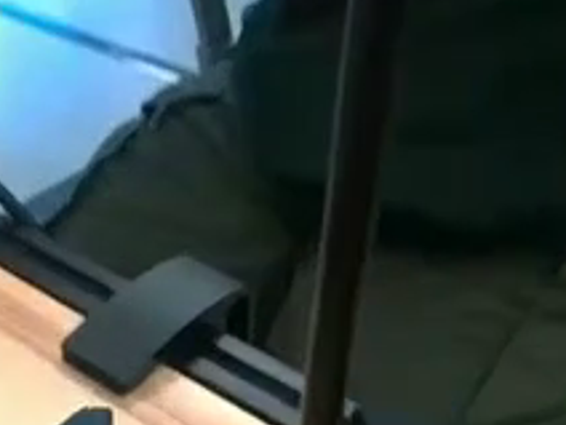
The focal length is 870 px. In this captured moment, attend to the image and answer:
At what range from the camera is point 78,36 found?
2.649 meters

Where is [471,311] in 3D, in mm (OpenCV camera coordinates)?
(143, 78, 694)

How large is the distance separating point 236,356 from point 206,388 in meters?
0.014

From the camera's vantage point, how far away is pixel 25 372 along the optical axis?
24.7 cm

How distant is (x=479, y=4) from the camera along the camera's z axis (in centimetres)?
61.3

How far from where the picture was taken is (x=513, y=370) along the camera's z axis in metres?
0.660

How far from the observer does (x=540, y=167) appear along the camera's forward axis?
0.678 meters

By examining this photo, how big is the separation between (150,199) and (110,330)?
0.470 m

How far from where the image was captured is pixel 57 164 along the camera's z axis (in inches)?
77.95

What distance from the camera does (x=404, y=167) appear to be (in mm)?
689

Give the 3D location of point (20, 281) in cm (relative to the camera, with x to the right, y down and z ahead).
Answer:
(-8.8, 2.3, 28.1)

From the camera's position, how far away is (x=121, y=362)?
0.244m

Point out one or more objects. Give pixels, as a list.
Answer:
- stem (335,239)

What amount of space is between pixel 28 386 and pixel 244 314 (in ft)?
0.247
